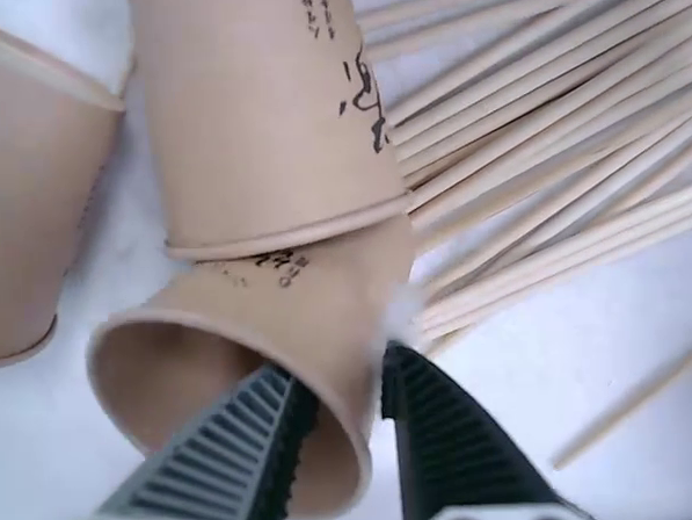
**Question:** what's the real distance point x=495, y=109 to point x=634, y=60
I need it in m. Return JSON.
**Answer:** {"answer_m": 0.047}

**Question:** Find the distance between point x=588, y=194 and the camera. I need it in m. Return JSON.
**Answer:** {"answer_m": 0.188}

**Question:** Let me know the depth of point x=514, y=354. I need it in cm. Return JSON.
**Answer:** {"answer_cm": 21.3}

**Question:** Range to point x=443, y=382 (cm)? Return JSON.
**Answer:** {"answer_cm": 11.3}

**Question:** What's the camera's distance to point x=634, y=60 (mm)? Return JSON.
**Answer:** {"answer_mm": 173}

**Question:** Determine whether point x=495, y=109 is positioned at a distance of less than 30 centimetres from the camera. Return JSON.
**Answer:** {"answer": true}

